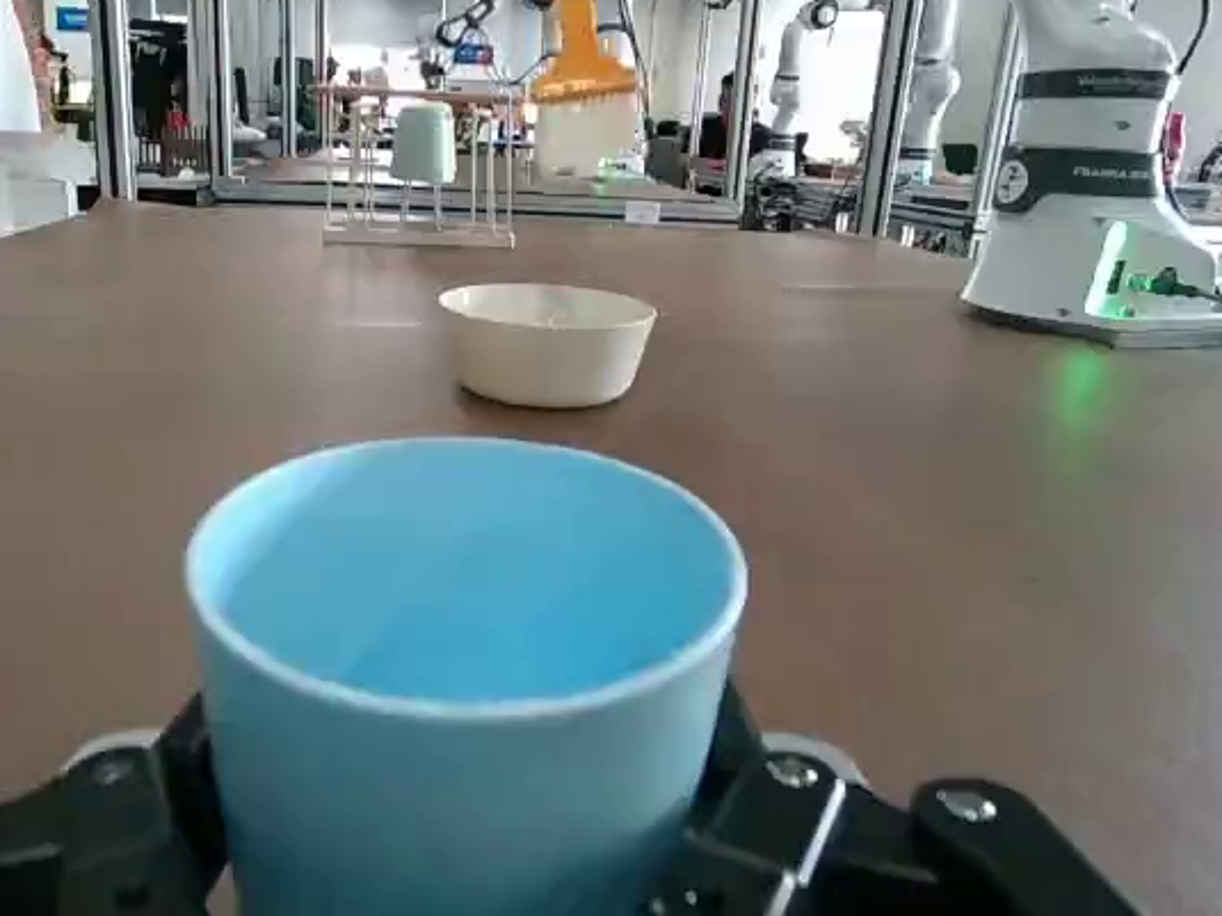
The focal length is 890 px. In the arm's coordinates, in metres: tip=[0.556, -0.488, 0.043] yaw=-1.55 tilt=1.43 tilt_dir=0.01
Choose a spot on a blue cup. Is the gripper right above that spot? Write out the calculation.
Blue cup: pixel (469, 734)
Spot straight below the gripper: (482, 667)
Offset right in the picture ≈ 0.002 m
Offset up in the picture ≈ -0.064 m
Picture right, in the arm's axes = (cos(yaw), sin(yaw)) = (cos(-1.55), sin(-1.55)) = (0.021, -1.000)
Picture up, in the arm's axes = (-sin(yaw), cos(yaw)) = (1.000, 0.021)
Move = offset right · picture right + offset up · picture up = 0.002 · (0.021, -1.000) + (-0.064) · (1.000, 0.021) = (-0.064, -0.003) m
Target = tip + move = (0.556, -0.488) + (-0.064, -0.003) = (0.492, -0.491) m
Distance to move = √((-0.064)² + (-0.003)²) = 0.064 m
Lined up (within 0.02 m)? 0.064 ≥ 0.02, so no
